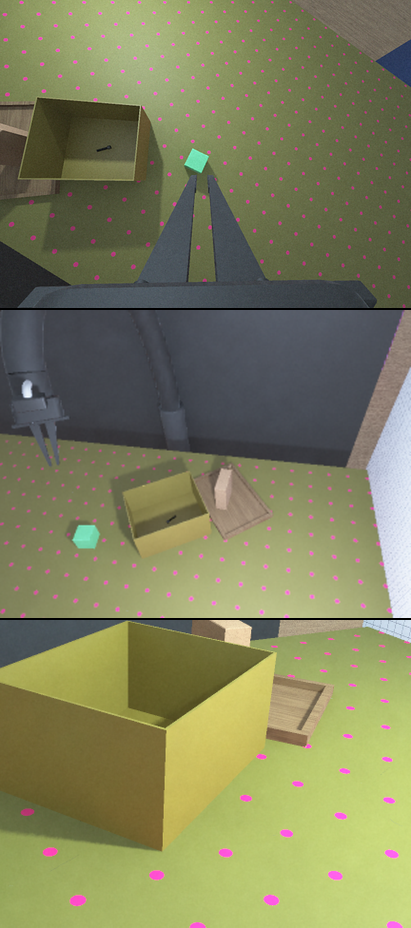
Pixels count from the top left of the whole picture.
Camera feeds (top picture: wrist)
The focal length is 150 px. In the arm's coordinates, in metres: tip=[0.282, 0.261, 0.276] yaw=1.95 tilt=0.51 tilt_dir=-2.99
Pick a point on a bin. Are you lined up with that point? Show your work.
Bin: pixel (79, 137)
Spot straight below the gripper: (190, 178)
Gap right in the image ≈ -0.261 m
Gap up in the image ≈ 0.094 m
Image right, in the arm's axes = (cos(yaw), sin(yaw)) = (cos(1.95), sin(1.95)) = (-0.370, 0.929)
Image up, in the arm's axes = (-sin(yaw), cos(yaw)) = (-0.929, -0.370)
Move = gap right * image right + gap up * image up = -0.261 * (-0.370, 0.929) + 0.094 * (-0.929, -0.370) = (0.009, -0.277) m
Goal = tip + move = (0.282, 0.261) + (0.009, -0.277) = (0.291, -0.016) m
Distance to move = sqrt(0.009^2 + (-0.277)^2) = 0.277 m
Lined up (within 0.02 m)? 0.277 >= 0.02, so no
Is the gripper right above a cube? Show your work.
Cube: pixel (196, 161)
Spot straight below the gripper: (190, 178)
Gap right in the image ≈ 0.013 m
Gap up in the image ≈ 0.037 m
Image right, in the arm's axes = (cos(yaw), sin(yaw)) = (cos(1.95), sin(1.95)) = (-0.370, 0.929)
Image up, in the arm's axes = (-sin(yaw), cos(yaw)) = (-0.929, -0.370)
Move = gap right * image right + gap up * image up = 0.013 * (-0.370, 0.929) + 0.037 * (-0.929, -0.370) = (-0.039, -0.002) m
Goal = tip + move = (0.282, 0.261) + (-0.039, -0.002) = (0.243, 0.259) m
Distance to move = sqrt((-0.039)^2 + (-0.002)^2) = 0.039 m
Lined up (within 0.02 m)? 0.039 >= 0.02, so no
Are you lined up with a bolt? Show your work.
Bolt: pixel (104, 148)
Spot straight below the gripper: (190, 178)
Gap right in the image ≈ -0.201 m
Gap up in the image ≈ 0.068 m
Image right, in the arm's axes = (cos(yaw), sin(yaw)) = (cos(1.95), sin(1.95)) = (-0.370, 0.929)
Image up, in the arm's axes = (-sin(yaw), cos(yaw)) = (-0.929, -0.370)
Move = gap right * image right + gap up * image up = -0.201 * (-0.370, 0.929) + 0.068 * (-0.929, -0.370) = (0.011, -0.212) m
Goal = tip + move = (0.282, 0.261) + (0.011, -0.212) = (0.293, 0.049) m
Distance to move = sqrt(0.011^2 + (-0.212)^2) = 0.212 m
Lined up (within 0.02 m)? 0.212 >= 0.02, so no
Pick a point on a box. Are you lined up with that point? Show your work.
Box: pixel (12, 145)
Spot straight below the gripper: (190, 178)
Gap right in the image ≈ -0.340 m
Gap up in the image ≈ 0.062 m
Image right, in the arm's axes = (cos(yaw), sin(yaw)) = (cos(1.95), sin(1.95)) = (-0.370, 0.929)
Image up, in the arm's axes = (-sin(yaw), cos(yaw)) = (-0.929, -0.370)
Move = gap right * image right + gap up * image up = -0.340 * (-0.370, 0.929) + 0.062 * (-0.929, -0.370) = (0.068, -0.339) m
Goal = tip + move = (0.282, 0.261) + (0.068, -0.339) = (0.350, -0.078) m
Distance to move = sqrt(0.068^2 + (-0.339)^2) = 0.346 m
Lined up (within 0.02 m)? 0.346 >= 0.02, so no
